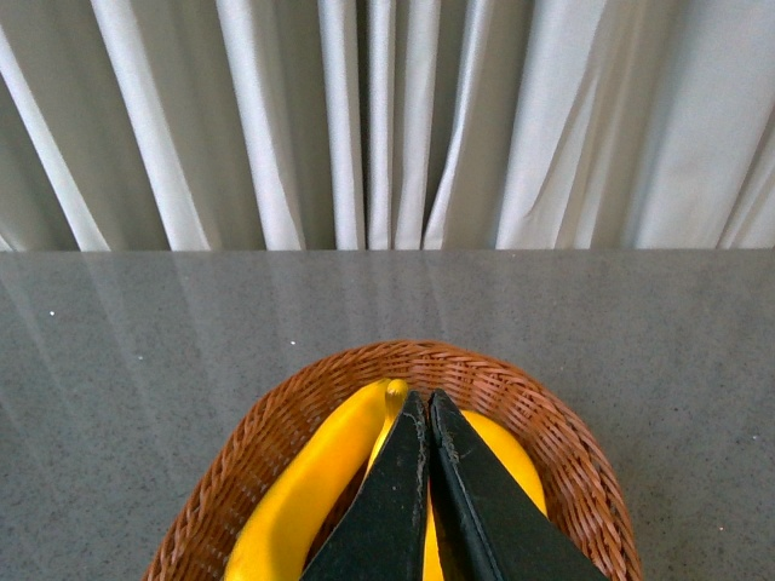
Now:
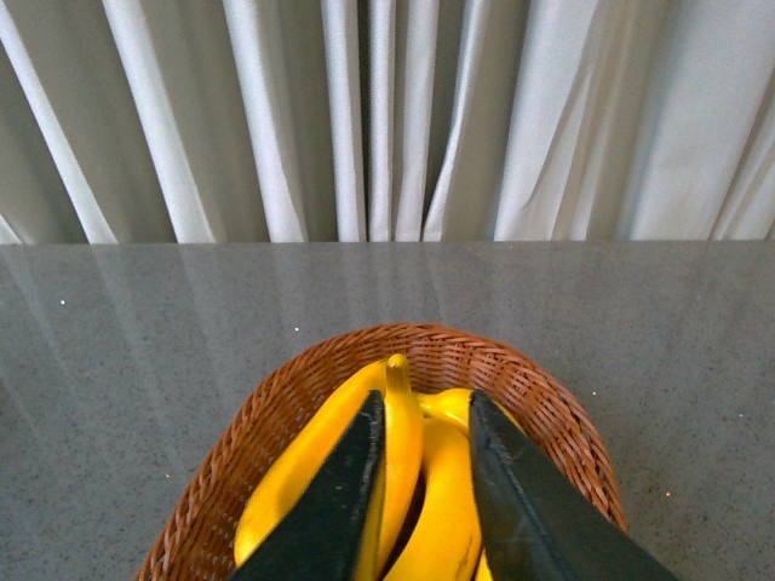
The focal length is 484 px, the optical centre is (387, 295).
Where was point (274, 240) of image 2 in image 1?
[270, 247]
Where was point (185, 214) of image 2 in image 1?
[179, 221]
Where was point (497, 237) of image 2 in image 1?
[499, 246]
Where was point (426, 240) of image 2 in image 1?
[427, 248]
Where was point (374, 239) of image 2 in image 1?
[373, 247]
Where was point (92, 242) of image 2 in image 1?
[84, 250]
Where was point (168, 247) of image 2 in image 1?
[162, 255]
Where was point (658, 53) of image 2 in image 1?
[666, 58]
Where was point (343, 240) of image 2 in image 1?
[341, 248]
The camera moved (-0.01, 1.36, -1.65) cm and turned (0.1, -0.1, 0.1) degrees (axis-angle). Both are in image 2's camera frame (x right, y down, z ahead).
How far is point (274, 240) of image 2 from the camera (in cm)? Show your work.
Same point in image 1: (270, 247)
Lens distortion: small
Corrected for the turn = (270, 247) rotated by (-0.1, 0.1, -0.1) degrees = (271, 248)
Parallax in y = 248 - 240 = 8 px, too small to triangulate
Estimated depth ≈ 68.5 cm
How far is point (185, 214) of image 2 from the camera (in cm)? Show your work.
Same point in image 1: (179, 221)
Lens distortion: small
Corrected for the turn = (179, 221) rotated by (-0.1, 0.1, -0.1) degrees = (180, 222)
Parallax in y = 222 - 214 = 8 px, too small to triangulate
Estimated depth ≈ 66.2 cm
